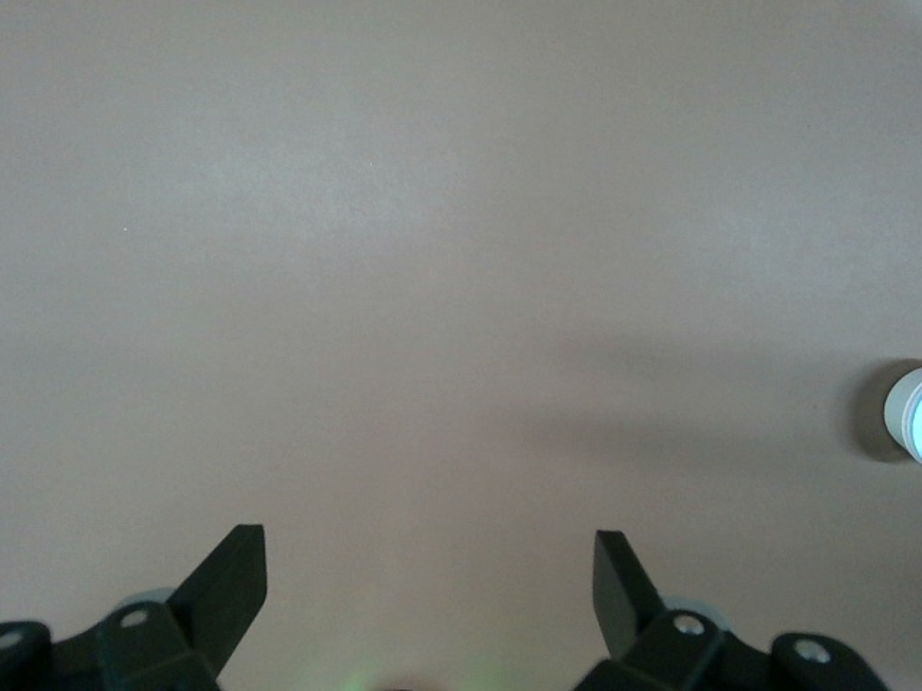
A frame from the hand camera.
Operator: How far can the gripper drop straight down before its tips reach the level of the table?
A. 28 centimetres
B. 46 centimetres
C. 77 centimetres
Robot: B
